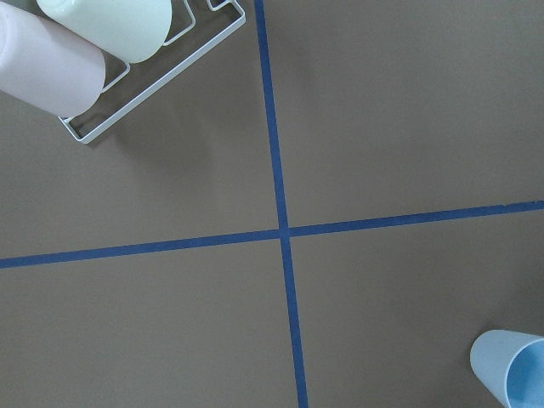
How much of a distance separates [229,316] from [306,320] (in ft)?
0.268

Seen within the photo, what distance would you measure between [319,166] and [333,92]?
8.3 centimetres

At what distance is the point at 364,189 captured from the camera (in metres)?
0.423

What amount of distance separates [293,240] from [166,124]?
7.40 inches

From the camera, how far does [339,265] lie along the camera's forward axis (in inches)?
16.48

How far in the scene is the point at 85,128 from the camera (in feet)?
1.423

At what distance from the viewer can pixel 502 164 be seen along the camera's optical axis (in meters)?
0.422

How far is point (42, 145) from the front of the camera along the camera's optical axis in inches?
17.09

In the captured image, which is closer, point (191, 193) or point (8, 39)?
point (8, 39)

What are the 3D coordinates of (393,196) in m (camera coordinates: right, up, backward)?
(0.130, 0.009, -0.422)

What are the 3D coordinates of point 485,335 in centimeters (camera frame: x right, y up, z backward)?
(21.8, -13.2, -40.1)

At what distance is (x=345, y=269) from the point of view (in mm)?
418

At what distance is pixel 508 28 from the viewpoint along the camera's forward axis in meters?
0.432

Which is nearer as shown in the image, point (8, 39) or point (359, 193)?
point (8, 39)

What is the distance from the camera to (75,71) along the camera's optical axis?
31.7 centimetres

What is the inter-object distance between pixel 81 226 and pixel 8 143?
0.410 ft

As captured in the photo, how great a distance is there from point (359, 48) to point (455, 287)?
27.8 centimetres

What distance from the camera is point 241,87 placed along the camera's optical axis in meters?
0.434

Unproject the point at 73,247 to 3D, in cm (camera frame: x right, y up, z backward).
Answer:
(-21.4, -4.6, -42.6)

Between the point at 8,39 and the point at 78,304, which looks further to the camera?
the point at 78,304

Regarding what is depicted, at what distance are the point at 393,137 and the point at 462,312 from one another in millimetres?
199
